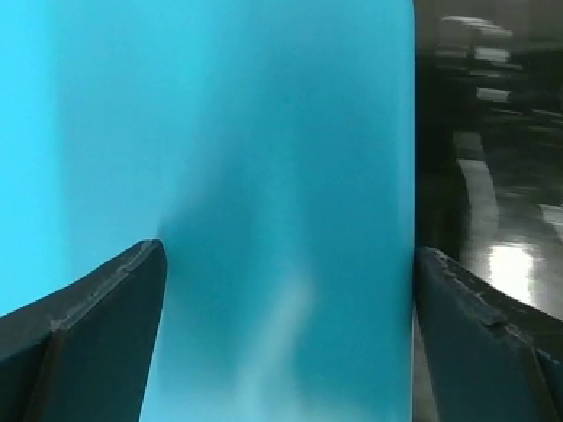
The surface at (70, 163) and the lid at (124, 99): distance? Write numbers in words. -> One inch
The surface at (215, 400) and the surface at (99, 86): distance? Write numbers in words. -> Three inches
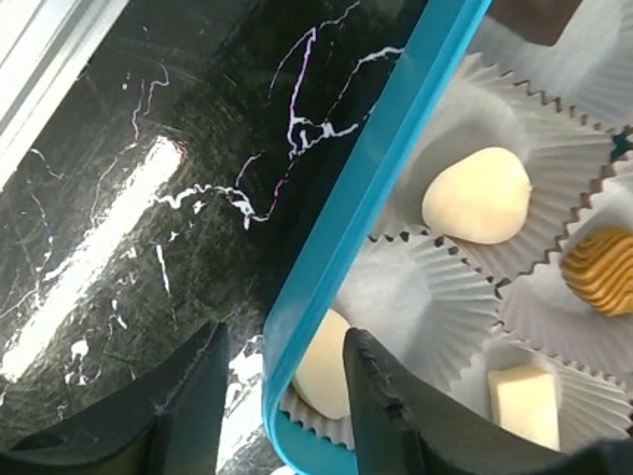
The chocolates at (477, 195) and the box at (388, 133): distance? Write numbers in words. -> Two inches
The surface at (480, 103) and the surface at (465, 338): distance? Write numbers in words. -> Three inches
